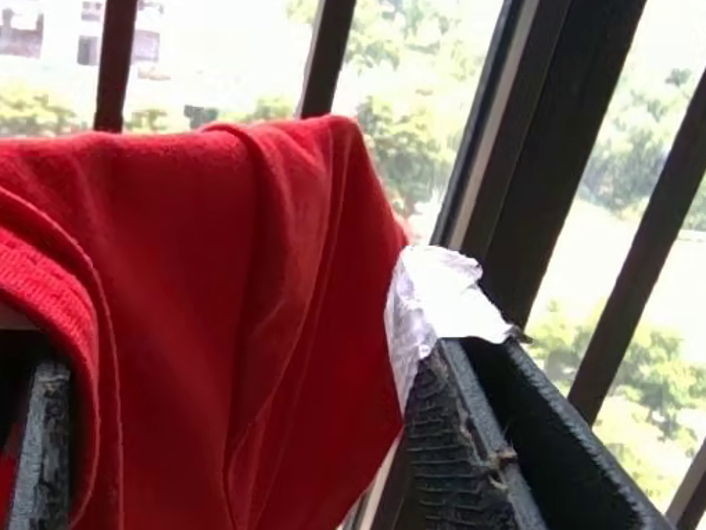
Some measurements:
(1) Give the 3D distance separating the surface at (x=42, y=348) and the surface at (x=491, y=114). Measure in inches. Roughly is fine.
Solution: 17 in
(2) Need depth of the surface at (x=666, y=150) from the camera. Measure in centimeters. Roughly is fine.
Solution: 56 cm
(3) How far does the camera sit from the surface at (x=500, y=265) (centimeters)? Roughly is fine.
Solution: 55 cm
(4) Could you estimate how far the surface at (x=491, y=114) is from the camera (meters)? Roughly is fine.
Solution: 0.52 m
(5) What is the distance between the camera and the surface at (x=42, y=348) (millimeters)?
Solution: 97 mm
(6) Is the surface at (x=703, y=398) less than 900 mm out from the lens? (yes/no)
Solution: yes
